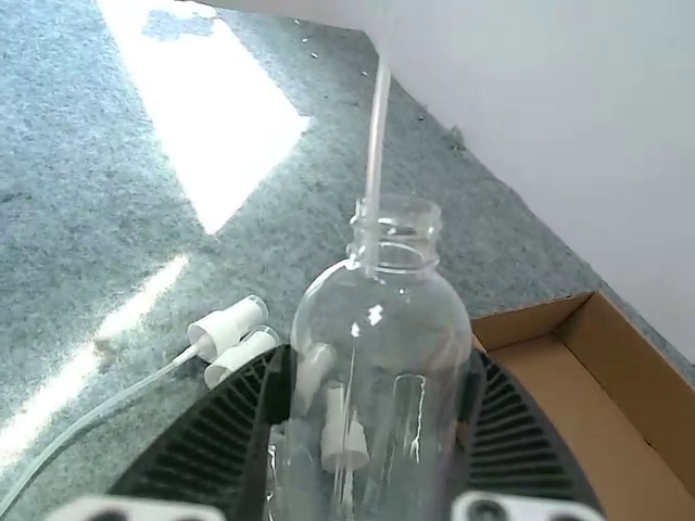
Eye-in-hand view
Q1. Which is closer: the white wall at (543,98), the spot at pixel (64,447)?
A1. The spot at pixel (64,447) is closer to the camera.

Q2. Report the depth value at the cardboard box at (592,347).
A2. The cardboard box at (592,347) sits about 13.5 inches away.

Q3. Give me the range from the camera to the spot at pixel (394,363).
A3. Close to 4.4 inches.

